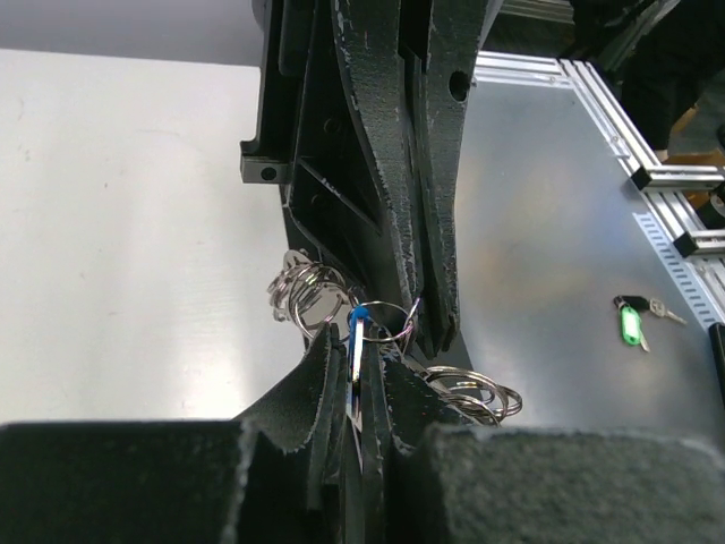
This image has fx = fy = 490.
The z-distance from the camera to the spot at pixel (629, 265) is 0.646 metres.
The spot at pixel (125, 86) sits 0.602 metres from the camera.
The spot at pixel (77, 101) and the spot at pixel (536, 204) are 0.587 metres apart.
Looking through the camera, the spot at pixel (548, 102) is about 0.820 metres away.
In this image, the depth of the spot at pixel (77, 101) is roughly 0.569 metres.
